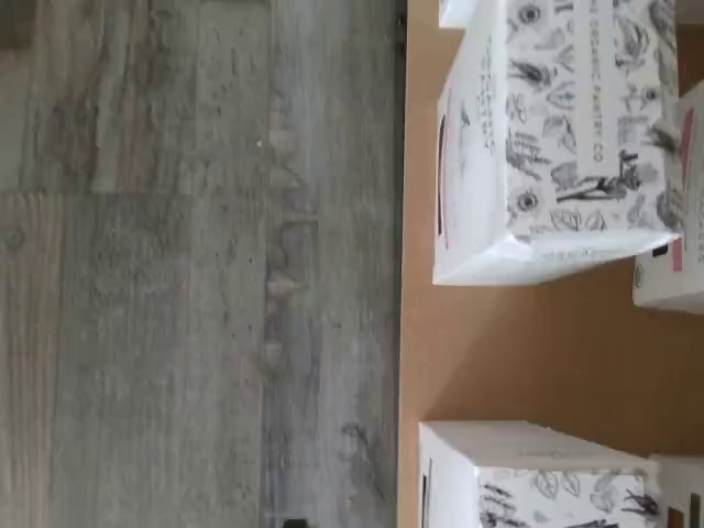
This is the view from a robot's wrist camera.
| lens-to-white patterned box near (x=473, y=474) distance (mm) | 228 |
